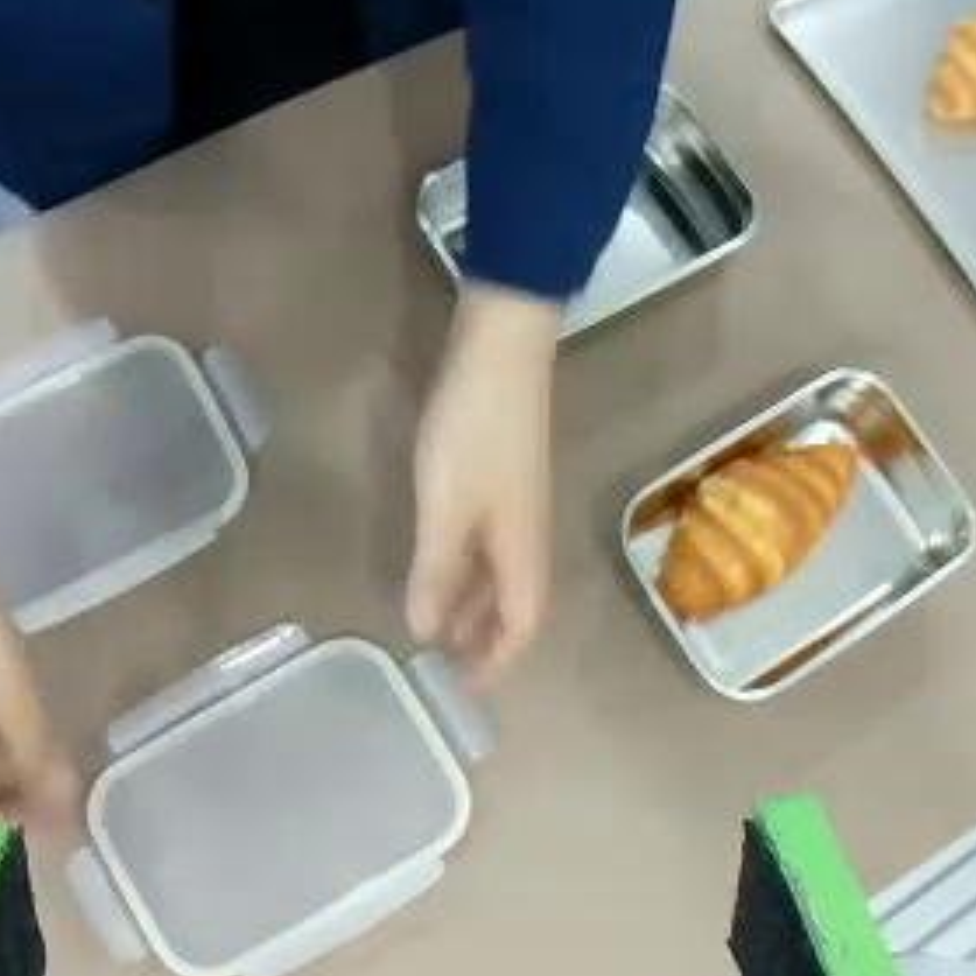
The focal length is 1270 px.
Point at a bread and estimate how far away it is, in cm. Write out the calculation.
Position in the image: (757, 515)
Opposite edges: (710, 476), (799, 565)
Size in pixels = sqrt((799 - 710)^2 + (565 - 476)^2) = 126 px
Physical size ≈ 6.9 cm
Distance = focal length * physical size / size in pixels = 1270 * 6.9 / 126 = 69.5 cm
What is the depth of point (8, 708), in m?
0.562
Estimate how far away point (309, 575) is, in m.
0.702
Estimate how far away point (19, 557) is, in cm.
70.1
